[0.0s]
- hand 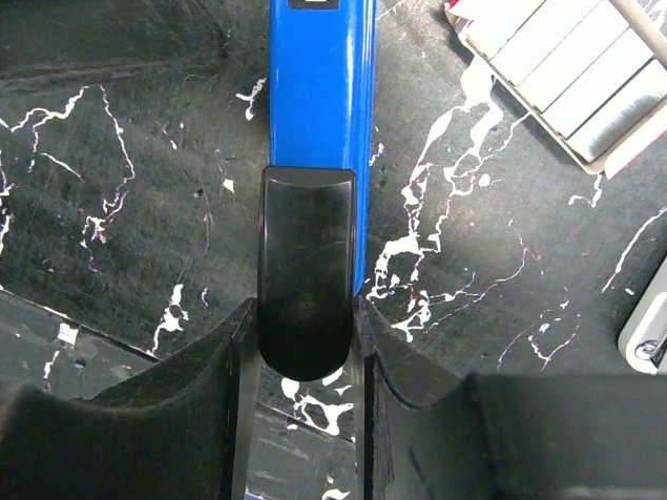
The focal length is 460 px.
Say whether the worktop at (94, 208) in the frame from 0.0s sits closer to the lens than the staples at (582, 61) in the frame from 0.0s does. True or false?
false
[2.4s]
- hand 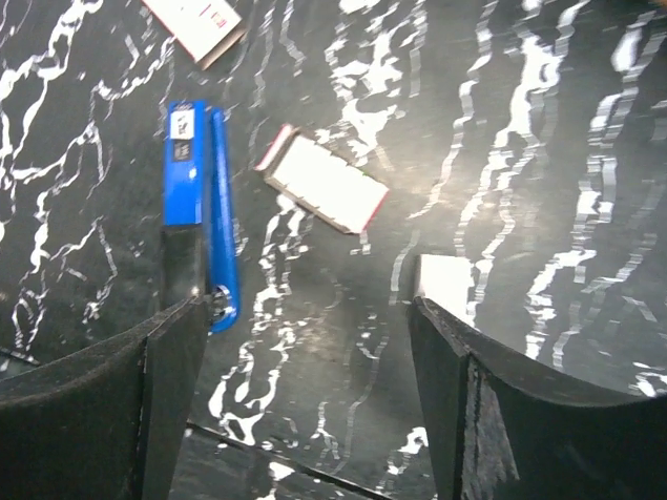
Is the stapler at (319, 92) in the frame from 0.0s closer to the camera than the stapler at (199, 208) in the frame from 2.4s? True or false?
true
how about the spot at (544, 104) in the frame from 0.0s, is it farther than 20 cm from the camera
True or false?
false
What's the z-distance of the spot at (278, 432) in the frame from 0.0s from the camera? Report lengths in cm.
23.4 cm
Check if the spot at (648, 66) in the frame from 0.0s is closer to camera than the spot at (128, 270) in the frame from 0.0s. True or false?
true
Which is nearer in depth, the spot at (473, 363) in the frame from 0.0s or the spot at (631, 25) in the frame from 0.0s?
the spot at (631, 25) in the frame from 0.0s
